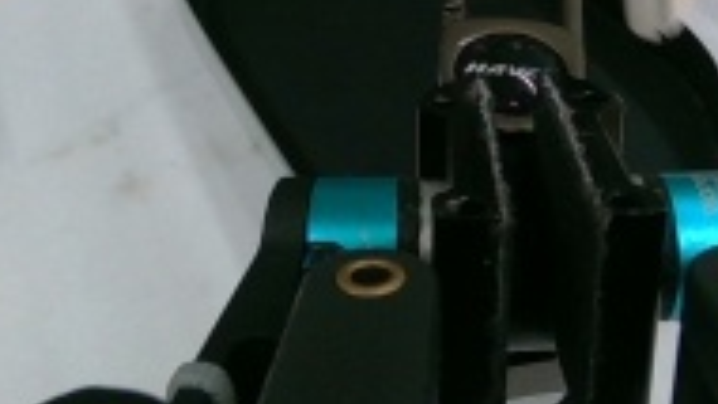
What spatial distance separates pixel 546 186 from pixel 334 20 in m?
0.298

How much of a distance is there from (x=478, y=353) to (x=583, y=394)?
12 millimetres

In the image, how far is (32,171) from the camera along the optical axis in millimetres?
370

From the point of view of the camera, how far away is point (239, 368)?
3.02 inches

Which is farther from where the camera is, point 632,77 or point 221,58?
point 221,58

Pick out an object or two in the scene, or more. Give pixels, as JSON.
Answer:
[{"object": "black key strap", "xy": [512, 66]}]

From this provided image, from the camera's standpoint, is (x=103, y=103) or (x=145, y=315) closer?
(x=145, y=315)

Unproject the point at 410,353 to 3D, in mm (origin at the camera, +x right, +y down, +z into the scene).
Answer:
(4, 11, 63)

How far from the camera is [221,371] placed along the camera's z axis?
74 mm

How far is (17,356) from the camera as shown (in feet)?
1.040

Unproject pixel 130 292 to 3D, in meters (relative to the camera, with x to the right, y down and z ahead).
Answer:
(-0.085, 0.033, 0.321)

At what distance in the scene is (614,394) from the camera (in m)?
0.083

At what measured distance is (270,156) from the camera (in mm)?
343

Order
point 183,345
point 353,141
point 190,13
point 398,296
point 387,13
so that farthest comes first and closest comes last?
point 190,13 > point 387,13 > point 353,141 > point 183,345 > point 398,296

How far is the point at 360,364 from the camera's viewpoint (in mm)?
62

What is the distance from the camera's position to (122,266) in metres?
0.329

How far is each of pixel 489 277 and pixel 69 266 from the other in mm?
284
